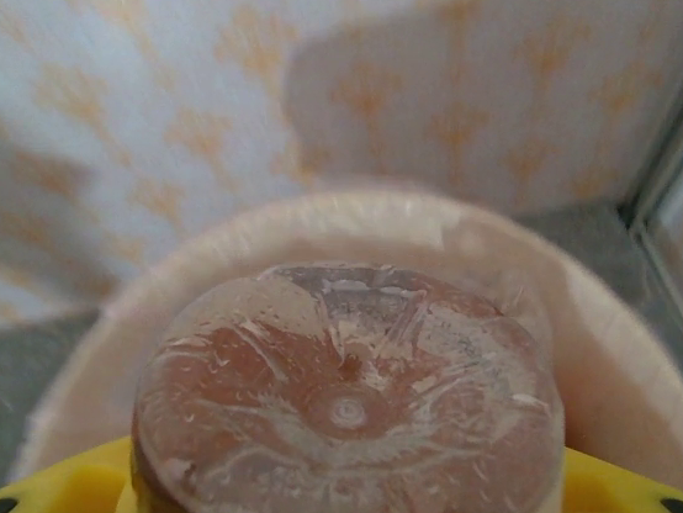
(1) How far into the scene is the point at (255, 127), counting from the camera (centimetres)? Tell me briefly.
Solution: Looking through the camera, the point at (255, 127) is about 40.0cm away.
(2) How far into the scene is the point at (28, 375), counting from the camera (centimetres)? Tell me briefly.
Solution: Looking through the camera, the point at (28, 375) is about 57.0cm away.
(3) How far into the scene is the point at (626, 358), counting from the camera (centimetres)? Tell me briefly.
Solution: Looking through the camera, the point at (626, 358) is about 18.0cm away.
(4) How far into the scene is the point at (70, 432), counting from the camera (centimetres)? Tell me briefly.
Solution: Looking through the camera, the point at (70, 432) is about 21.3cm away.
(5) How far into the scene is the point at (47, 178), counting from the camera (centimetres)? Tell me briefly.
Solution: Looking through the camera, the point at (47, 178) is about 41.8cm away.
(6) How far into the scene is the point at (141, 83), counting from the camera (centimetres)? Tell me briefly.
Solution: Looking through the camera, the point at (141, 83) is about 35.1cm away.
